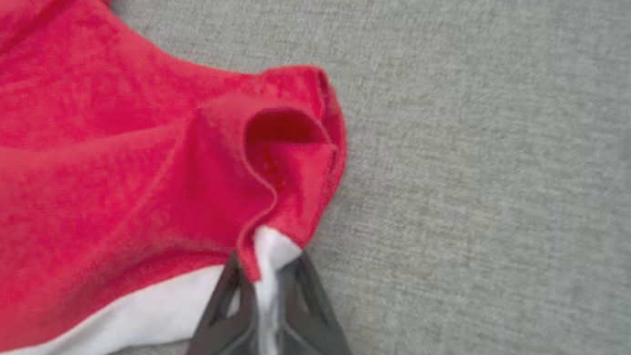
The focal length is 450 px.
> What's the camera depth reading for point (12, 311)?
[A] 8 inches
[B] 2 inches
[C] 4 inches
C
> Is point (315, 218) nearer the camera than point (529, 48), or is it the reverse?
[A] point (315, 218)
[B] point (529, 48)
A
> Out of point (430, 266) and point (616, 49), which one is the farther away?
[A] point (430, 266)
[B] point (616, 49)
B
> Work out how far point (73, 293) is from the camera's viewpoint.
[A] 7 inches
[B] 12 inches
[C] 21 inches
[D] 4 inches
D
> Need depth of point (413, 338) from the camera.
[A] 6 inches
[B] 4 inches
B
